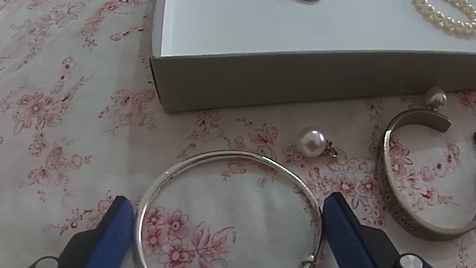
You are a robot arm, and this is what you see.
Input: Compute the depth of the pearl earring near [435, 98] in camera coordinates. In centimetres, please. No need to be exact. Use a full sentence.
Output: The camera is separated from the pearl earring near [435, 98] by 15 cm.
